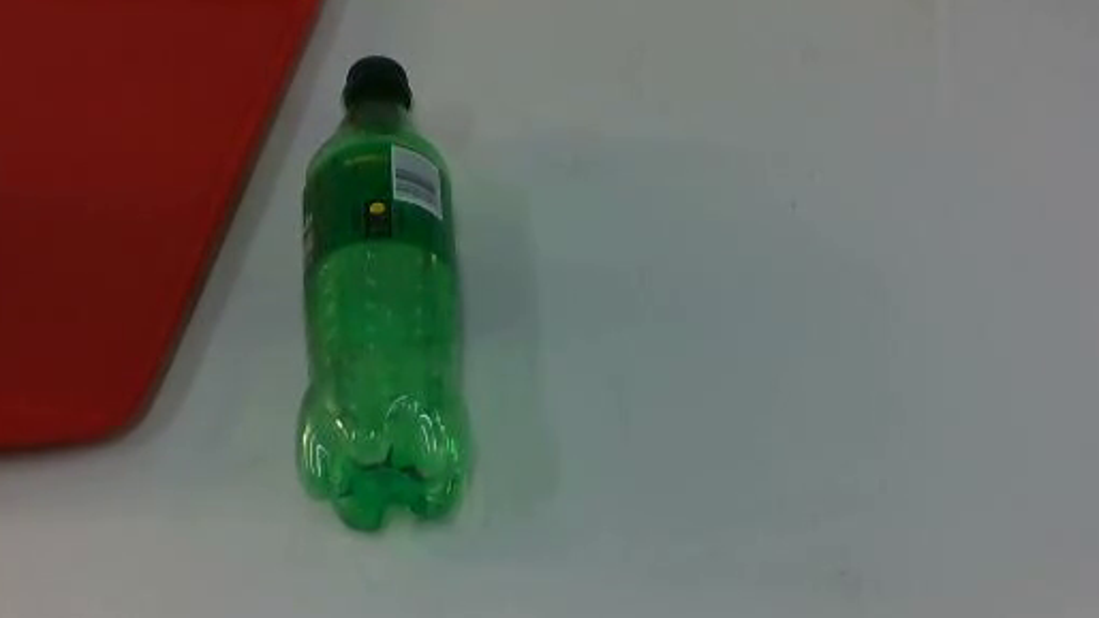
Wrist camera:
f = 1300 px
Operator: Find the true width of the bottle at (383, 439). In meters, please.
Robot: 0.058m
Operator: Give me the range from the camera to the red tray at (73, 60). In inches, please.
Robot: 26.4in
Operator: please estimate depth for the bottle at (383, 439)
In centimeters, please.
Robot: 46.4cm
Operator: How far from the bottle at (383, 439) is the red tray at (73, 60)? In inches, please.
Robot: 13.2in
